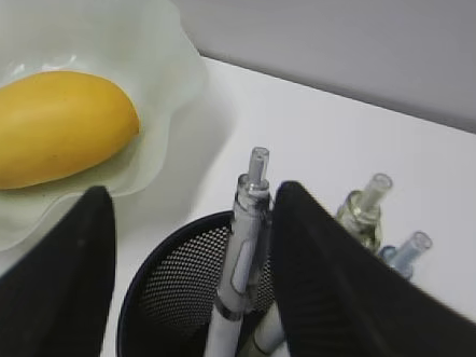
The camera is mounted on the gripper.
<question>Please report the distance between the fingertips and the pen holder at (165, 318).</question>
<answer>roughly 3.7 in</answer>
